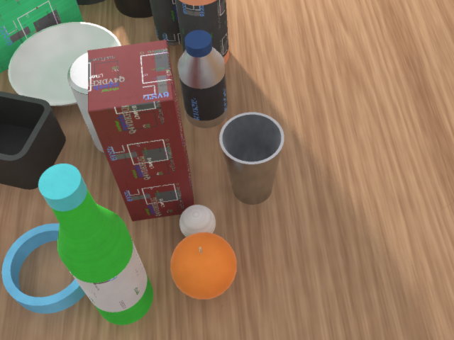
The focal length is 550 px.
the cup near [252, 146] distance to camera:
62.2 cm
farther from viewpoint the spot at [323, 131] vs the bottle near [96, 248]:
the spot at [323, 131]
Distance (the spot at [323, 131], the cup near [252, 146]):
11.6 cm
